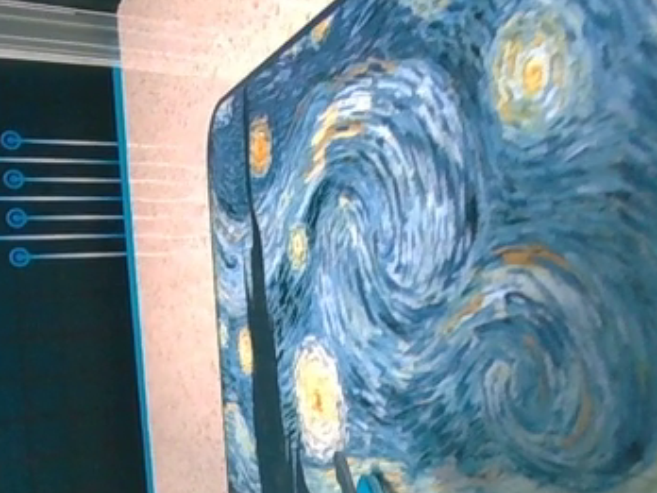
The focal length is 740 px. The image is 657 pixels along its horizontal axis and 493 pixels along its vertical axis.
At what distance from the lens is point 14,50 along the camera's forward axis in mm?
721

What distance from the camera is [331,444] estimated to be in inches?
5.10

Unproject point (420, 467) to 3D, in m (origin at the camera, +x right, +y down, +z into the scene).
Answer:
(0.013, 0.032, 0.106)

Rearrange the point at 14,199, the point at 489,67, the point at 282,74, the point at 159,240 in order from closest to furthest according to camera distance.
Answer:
the point at 489,67, the point at 282,74, the point at 159,240, the point at 14,199

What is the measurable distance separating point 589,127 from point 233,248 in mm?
108

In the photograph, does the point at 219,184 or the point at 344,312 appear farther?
the point at 219,184

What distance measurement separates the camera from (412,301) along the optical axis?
4.23 inches

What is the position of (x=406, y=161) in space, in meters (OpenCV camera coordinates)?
(0.012, -0.012, 0.110)

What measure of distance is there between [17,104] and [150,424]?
0.33 meters

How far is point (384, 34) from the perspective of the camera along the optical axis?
117 mm

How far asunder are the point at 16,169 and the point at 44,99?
7.5 centimetres

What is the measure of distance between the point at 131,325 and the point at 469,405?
679 mm

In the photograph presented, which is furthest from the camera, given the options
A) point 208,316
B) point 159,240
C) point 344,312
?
point 159,240

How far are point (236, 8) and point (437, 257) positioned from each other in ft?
1.09

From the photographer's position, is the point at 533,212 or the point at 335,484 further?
the point at 335,484

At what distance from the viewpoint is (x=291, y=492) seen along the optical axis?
0.14 metres

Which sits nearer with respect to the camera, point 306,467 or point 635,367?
point 635,367

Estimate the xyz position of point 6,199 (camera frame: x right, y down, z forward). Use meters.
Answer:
(-0.298, -0.042, 0.712)

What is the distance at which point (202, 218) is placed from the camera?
0.47 m

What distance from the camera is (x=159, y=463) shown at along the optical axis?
615mm

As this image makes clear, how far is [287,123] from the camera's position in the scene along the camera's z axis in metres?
0.15

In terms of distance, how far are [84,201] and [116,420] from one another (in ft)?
0.70

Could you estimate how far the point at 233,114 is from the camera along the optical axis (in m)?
0.17
